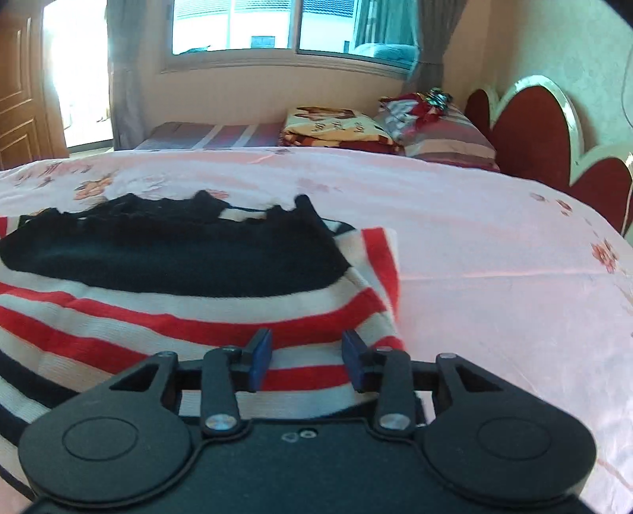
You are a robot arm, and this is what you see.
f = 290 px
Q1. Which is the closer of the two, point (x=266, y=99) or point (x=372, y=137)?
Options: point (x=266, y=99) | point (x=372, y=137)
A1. point (x=372, y=137)

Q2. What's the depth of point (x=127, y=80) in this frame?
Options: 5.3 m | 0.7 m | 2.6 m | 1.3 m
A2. 1.3 m

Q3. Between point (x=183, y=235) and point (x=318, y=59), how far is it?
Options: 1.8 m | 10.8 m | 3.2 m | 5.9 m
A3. 1.8 m

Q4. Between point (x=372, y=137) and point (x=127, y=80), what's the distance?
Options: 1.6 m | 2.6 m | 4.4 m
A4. 1.6 m

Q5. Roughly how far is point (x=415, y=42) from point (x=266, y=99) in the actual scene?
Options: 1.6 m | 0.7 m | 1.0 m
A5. 1.0 m

